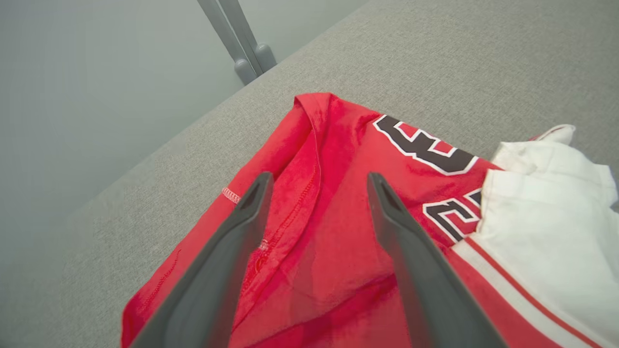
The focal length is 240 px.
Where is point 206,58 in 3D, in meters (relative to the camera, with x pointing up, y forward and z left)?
(0.248, 0.538, 0.236)

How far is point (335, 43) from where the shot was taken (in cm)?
34.2

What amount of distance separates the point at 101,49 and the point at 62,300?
0.416 m

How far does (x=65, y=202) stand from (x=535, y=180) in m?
0.832

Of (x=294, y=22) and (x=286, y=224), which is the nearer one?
(x=286, y=224)

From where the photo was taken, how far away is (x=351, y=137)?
0.682ft

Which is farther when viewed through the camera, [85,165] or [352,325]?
[85,165]

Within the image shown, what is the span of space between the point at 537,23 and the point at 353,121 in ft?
0.908

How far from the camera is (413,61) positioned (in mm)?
278

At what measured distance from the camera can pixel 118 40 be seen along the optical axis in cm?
42.1

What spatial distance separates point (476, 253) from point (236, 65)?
61.6 centimetres

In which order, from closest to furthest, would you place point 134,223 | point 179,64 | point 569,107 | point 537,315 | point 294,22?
point 537,315 → point 569,107 → point 134,223 → point 179,64 → point 294,22

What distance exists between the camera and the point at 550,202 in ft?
0.449

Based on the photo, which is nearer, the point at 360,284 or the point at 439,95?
the point at 360,284

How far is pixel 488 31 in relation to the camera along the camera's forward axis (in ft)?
0.912

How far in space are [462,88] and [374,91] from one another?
8.9 centimetres

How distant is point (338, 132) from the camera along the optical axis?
219 mm

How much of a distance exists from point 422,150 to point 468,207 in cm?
4.9

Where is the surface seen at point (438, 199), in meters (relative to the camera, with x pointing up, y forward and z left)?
(-0.023, 0.163, -0.090)

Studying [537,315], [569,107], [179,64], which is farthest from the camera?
[179,64]

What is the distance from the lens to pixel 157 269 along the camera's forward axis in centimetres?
21.9

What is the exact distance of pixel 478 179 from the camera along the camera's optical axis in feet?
0.513

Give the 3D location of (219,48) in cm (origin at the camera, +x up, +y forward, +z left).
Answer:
(27.3, 54.4, 20.7)
